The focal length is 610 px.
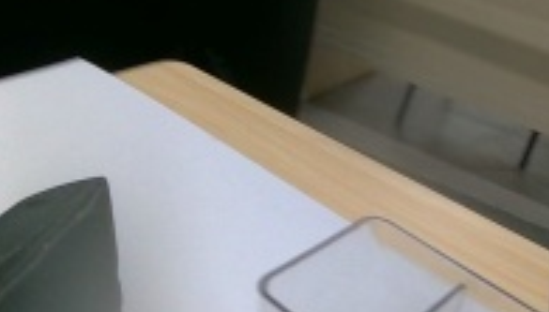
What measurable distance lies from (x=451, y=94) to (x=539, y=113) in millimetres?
237

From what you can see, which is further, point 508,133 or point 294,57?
point 508,133

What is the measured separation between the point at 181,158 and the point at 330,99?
1.67 meters

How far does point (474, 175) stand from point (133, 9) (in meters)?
1.01

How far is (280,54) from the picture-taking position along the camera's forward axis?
1.41 meters

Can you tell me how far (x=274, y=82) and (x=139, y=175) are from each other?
1.06 meters

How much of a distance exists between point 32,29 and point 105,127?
0.84m

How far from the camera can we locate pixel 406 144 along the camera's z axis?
184.6cm

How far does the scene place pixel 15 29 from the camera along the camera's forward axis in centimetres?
119.8

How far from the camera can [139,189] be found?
16.17 inches

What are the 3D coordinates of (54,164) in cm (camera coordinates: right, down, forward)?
(-14.6, 0.6, 43.3)

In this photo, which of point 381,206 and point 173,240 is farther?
point 381,206

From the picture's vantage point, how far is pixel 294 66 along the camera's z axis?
139.7cm

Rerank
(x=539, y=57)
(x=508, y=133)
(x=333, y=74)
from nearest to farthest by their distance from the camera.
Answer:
(x=539, y=57) < (x=508, y=133) < (x=333, y=74)

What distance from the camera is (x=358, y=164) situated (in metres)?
0.49

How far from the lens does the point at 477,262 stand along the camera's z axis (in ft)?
1.28

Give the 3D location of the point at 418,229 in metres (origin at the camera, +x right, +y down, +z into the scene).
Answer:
(0.101, 0.051, 0.421)

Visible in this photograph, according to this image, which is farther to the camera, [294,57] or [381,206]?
[294,57]

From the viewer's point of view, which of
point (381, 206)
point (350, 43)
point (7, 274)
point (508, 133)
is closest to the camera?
point (7, 274)

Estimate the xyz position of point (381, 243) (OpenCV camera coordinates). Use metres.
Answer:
(0.040, 0.032, 0.223)

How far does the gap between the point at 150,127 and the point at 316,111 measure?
156.3 cm

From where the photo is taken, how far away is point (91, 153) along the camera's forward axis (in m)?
0.45

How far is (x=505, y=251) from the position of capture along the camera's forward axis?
40.1 centimetres
